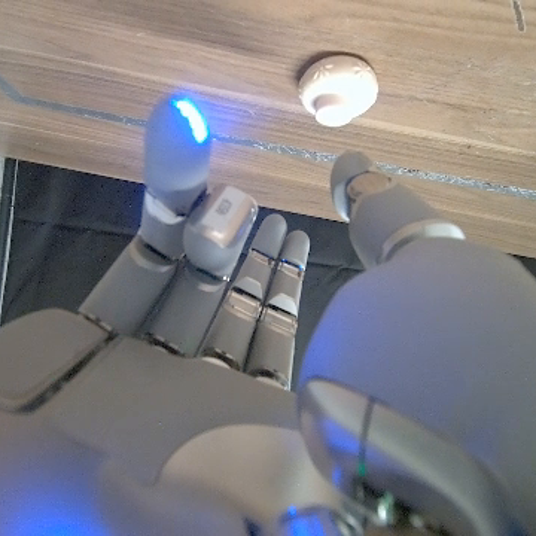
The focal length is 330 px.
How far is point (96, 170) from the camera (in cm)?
55.5
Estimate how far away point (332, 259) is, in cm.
61.4
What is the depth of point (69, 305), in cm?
64.4
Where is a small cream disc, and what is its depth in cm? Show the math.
Position in the image: (338, 88)
Edges: (315, 63), (361, 114)
Span in pixels = √((361 - 315)² + (114 - 63)²) = 69 px
Physical span ≈ 4.3 cm
Distance from the camera = focal length × physical span / span in pixels = 330 × 4.3 / 69 = 20.6 cm
